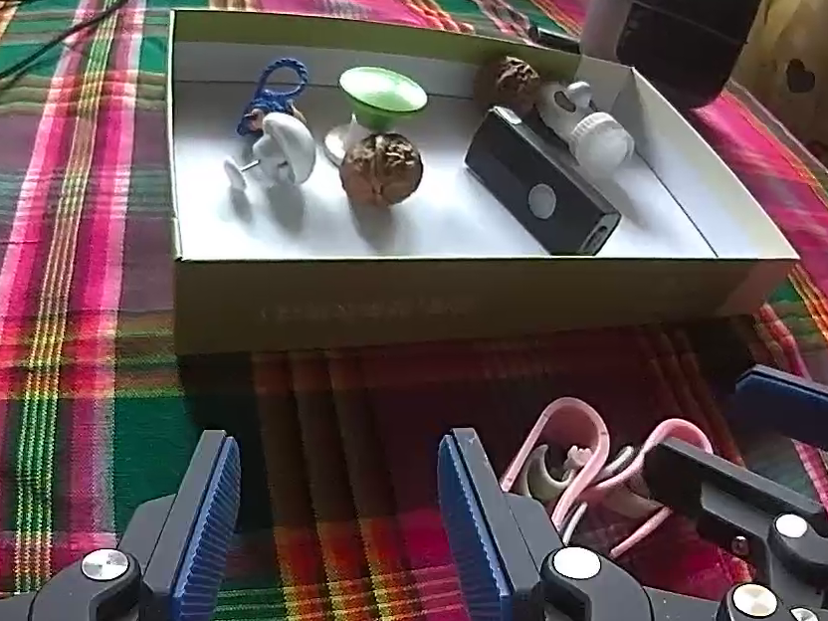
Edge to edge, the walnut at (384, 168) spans three centimetres.
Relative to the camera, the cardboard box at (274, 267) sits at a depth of fourteen centimetres.
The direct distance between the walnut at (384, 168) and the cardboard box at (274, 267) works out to seven centimetres.
